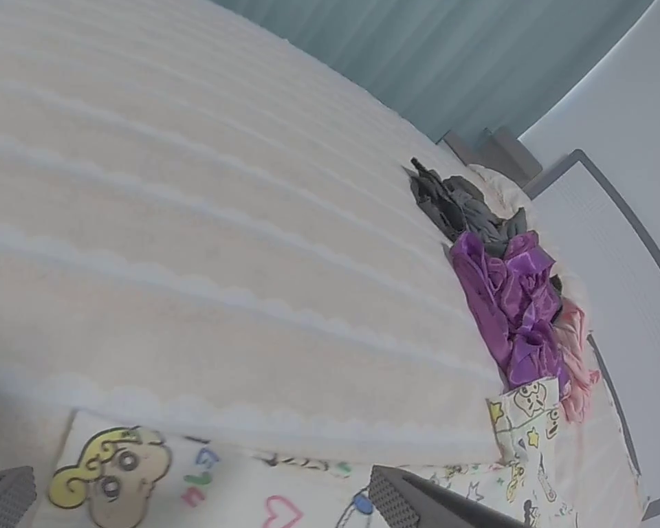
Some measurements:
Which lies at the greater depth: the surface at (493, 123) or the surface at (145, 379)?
surface at (493, 123)
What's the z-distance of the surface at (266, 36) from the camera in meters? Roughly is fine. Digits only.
0.83
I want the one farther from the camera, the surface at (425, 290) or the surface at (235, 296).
surface at (425, 290)
